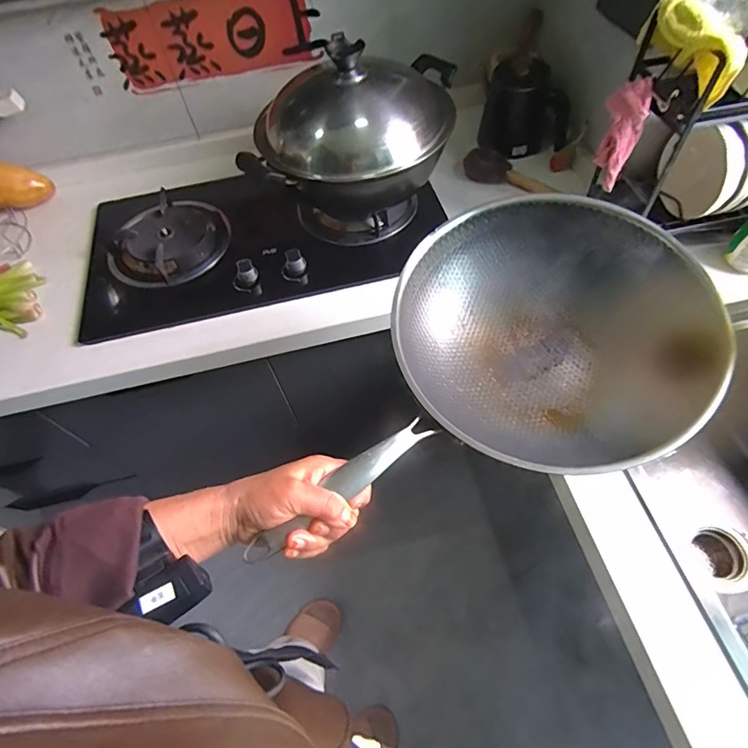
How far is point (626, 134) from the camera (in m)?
0.685
